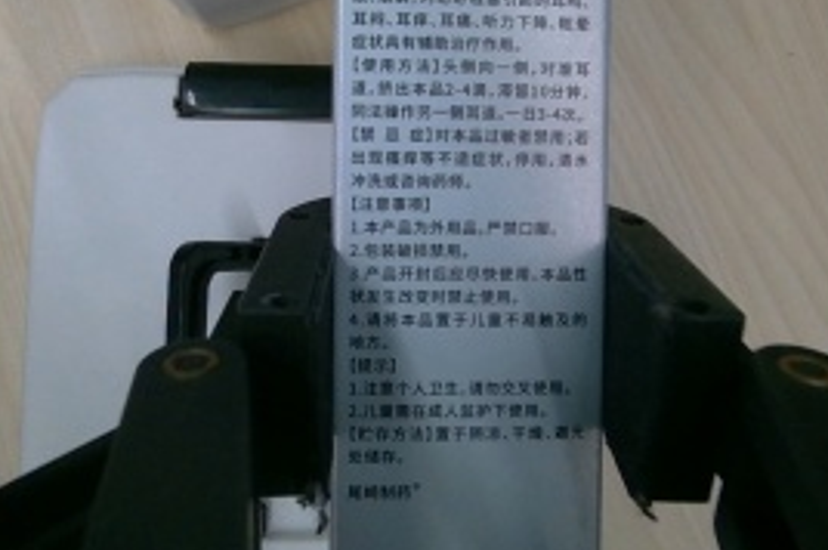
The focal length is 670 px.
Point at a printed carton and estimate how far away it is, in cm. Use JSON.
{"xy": [474, 140], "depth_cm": 8.7}
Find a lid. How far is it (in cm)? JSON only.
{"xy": [156, 214], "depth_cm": 24.8}
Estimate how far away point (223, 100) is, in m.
0.25
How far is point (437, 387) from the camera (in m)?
0.09
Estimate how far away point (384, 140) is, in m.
0.09
